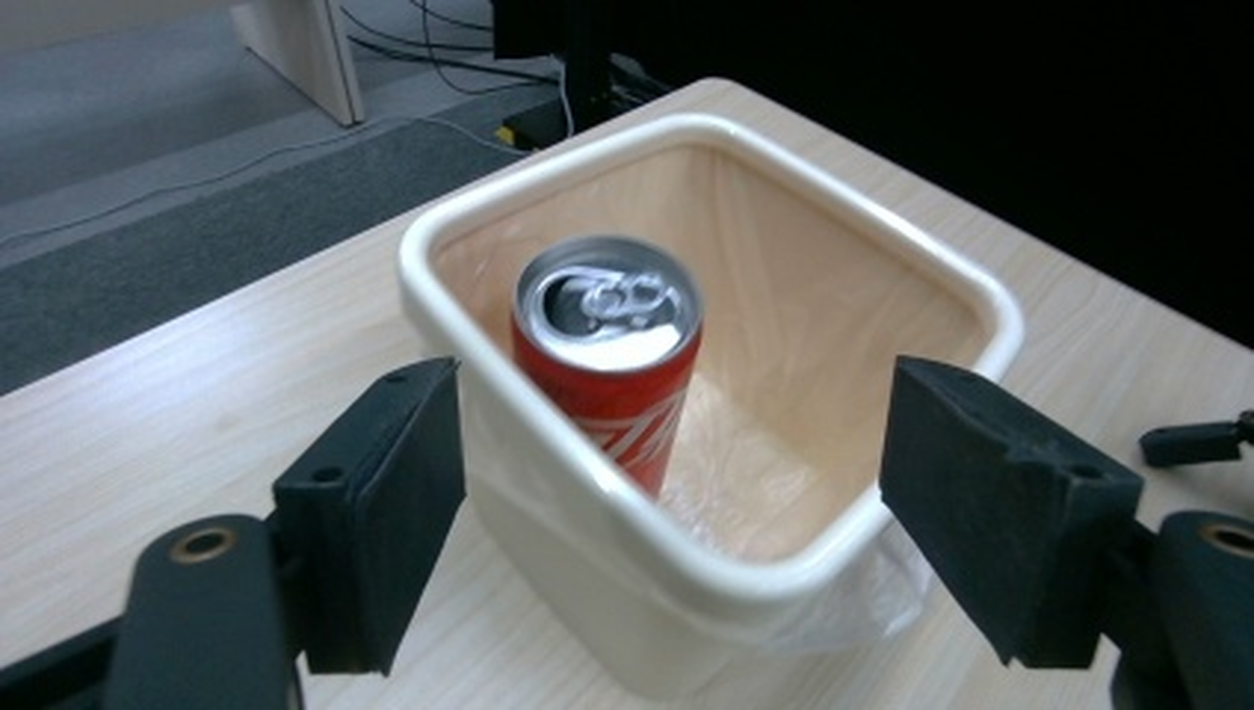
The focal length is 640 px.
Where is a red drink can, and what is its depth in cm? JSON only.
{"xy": [610, 362], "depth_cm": 16.9}
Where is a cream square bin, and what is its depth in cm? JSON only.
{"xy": [696, 569], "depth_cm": 14.0}
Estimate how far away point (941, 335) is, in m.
0.233
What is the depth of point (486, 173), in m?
1.513
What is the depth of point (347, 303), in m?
0.375
